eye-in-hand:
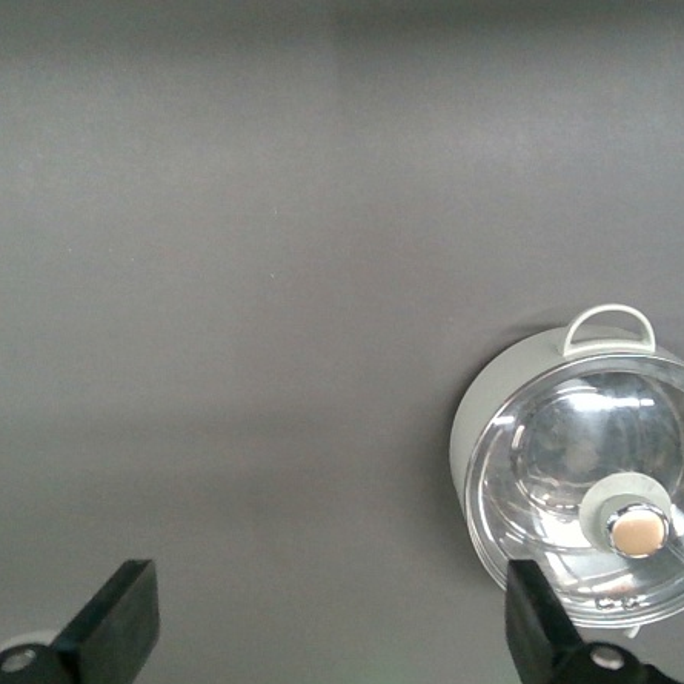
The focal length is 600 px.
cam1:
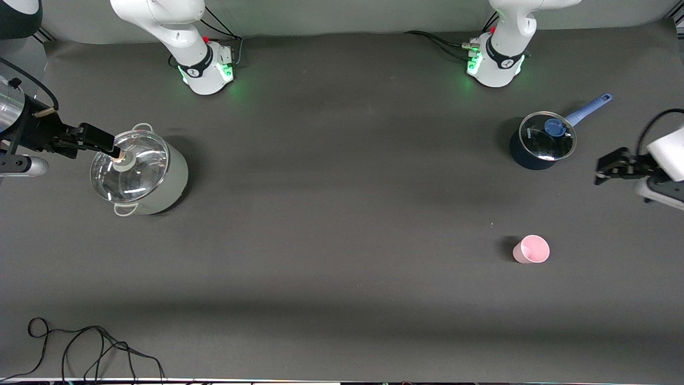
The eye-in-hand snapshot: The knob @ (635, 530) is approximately 4.3 cm in width.
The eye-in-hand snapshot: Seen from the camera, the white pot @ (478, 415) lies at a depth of 51.1 cm.
